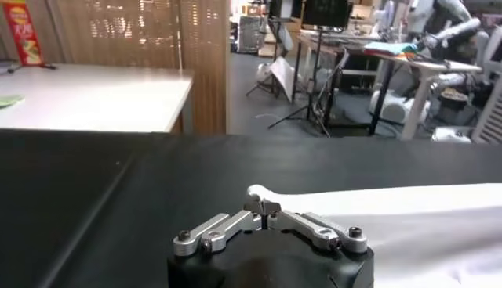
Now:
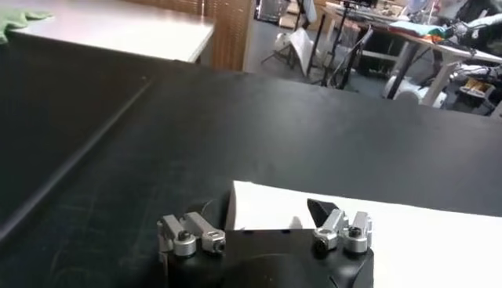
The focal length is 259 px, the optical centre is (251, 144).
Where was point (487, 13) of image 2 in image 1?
[451, 23]
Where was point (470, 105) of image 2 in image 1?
[454, 108]
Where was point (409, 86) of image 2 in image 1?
[394, 99]
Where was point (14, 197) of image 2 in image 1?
out of view
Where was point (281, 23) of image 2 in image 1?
[260, 54]
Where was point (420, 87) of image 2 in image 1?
[405, 99]
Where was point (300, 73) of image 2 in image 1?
[285, 101]
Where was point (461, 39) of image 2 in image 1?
[433, 50]
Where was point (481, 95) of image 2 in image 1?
[463, 99]
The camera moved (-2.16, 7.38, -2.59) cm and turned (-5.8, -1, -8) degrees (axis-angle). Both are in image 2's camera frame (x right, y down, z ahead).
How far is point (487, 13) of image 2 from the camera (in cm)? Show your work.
Same point in image 1: (451, 23)
Lens distortion: small
Without the rotation = (451, 23) rotated by (5.8, 1, 8) degrees = (486, 19)
Parallax in y = 19 − 13 = 6 px, too small to triangulate
Depth by eye ≈ 221.4 cm
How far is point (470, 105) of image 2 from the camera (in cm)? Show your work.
Same point in image 1: (454, 108)
Lens distortion: small
Without the rotation = (454, 108) rotated by (5.8, 1, 8) degrees = (469, 110)
Parallax in y = 110 − 105 = 5 px, too small to triangulate
Depth by eye ≈ 262.1 cm
